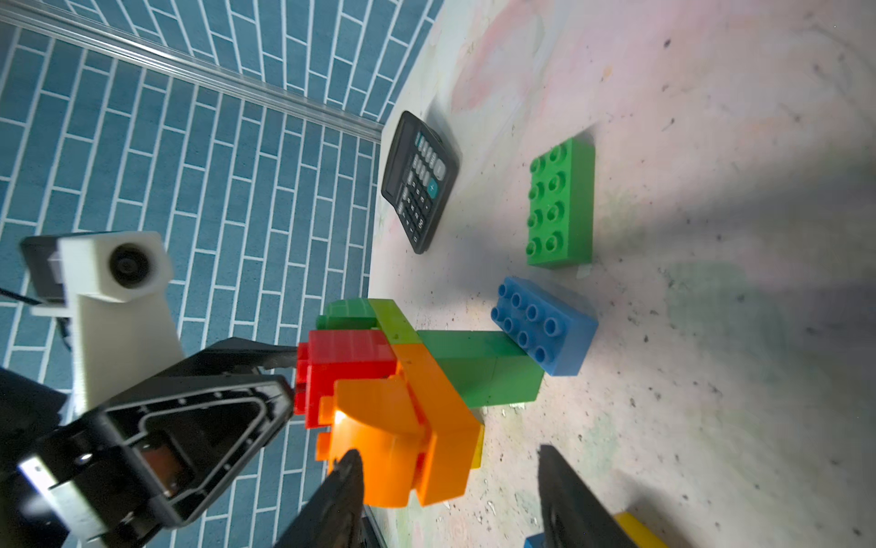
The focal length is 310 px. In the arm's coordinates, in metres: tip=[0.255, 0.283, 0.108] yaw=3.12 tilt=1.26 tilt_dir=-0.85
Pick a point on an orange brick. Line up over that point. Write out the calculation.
Orange brick: at (403, 427)
Spot straight below the gripper: (645, 442)
Offset right in the picture ~ -0.013 m
Offset up in the picture ~ 0.008 m
Picture right, in the arm's axes = (cos(yaw), sin(yaw)) = (cos(3.12), sin(3.12)) = (-1.000, 0.022)
Picture up, in the arm's axes = (-sin(yaw), cos(yaw)) = (-0.022, -1.000)
Move = offset right * picture right + offset up * picture up = -0.013 * (-1.000, 0.022) + 0.008 * (-0.022, -1.000) = (0.013, -0.008) m
Goal = tip + move = (0.255, 0.283) + (0.013, -0.008) = (0.268, 0.275) m
Length of the move = sqrt(0.013**2 + (-0.008)**2) = 0.015 m
Lined up before moving (within 0.02 m)? 0.015 < 0.02, so yes
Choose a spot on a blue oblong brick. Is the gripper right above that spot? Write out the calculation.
Blue oblong brick: at (545, 327)
Spot straight below the gripper: (645, 442)
Offset right in the picture ~ -0.027 m
Offset up in the picture ~ 0.049 m
Picture right, in the arm's axes = (cos(yaw), sin(yaw)) = (cos(3.12), sin(3.12)) = (-1.000, 0.022)
Picture up, in the arm's axes = (-sin(yaw), cos(yaw)) = (-0.022, -1.000)
Move = offset right * picture right + offset up * picture up = -0.027 * (-1.000, 0.022) + 0.049 * (-0.022, -1.000) = (0.026, -0.050) m
Goal = tip + move = (0.255, 0.283) + (0.026, -0.050) = (0.281, 0.233) m
Length of the move = sqrt(0.026**2 + (-0.050)**2) = 0.056 m
Lined up (within 0.02 m)? 0.056 >= 0.02, so no
